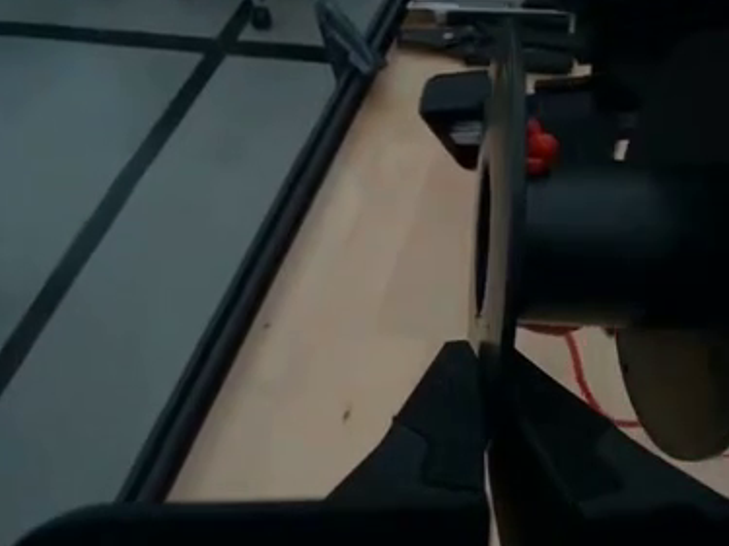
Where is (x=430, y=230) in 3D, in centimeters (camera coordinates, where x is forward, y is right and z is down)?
(46.0, 4.9, -3.1)

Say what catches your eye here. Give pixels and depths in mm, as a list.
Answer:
- black spool [661, 241]: 106 mm

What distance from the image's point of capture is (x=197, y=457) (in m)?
0.406

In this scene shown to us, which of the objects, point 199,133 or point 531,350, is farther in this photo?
point 199,133

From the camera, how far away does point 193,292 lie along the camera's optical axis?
1456 mm

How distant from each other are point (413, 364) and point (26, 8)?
2434mm

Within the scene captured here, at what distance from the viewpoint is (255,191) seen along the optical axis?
62.01 inches

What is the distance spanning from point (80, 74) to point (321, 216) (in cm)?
181.7

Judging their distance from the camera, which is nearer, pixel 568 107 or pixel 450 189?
pixel 568 107

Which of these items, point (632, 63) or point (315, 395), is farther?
point (315, 395)

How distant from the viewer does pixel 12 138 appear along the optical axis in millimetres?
1903

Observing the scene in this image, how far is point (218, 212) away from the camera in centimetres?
156.7

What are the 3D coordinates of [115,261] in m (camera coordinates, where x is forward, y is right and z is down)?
(1.557, -0.584, -0.028)

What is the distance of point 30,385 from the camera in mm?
1428

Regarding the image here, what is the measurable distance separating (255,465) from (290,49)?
1.657m

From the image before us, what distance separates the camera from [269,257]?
1.505 feet

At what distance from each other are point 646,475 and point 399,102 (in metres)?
0.509

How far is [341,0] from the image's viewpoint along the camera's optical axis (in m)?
1.931
